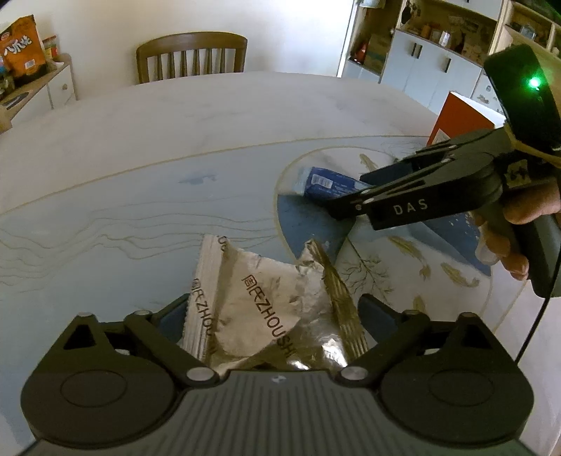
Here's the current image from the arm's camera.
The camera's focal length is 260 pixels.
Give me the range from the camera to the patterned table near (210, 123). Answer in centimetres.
Approximately 31.3 cm.

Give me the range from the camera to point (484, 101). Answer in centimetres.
Approximately 135.2 cm.

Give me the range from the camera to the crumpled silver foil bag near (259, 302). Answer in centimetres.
Approximately 12.7 cm.

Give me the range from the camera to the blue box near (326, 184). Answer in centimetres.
Approximately 23.3 cm.

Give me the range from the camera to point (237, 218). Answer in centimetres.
Approximately 21.2 cm.

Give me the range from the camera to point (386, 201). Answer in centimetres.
Approximately 13.6 cm.

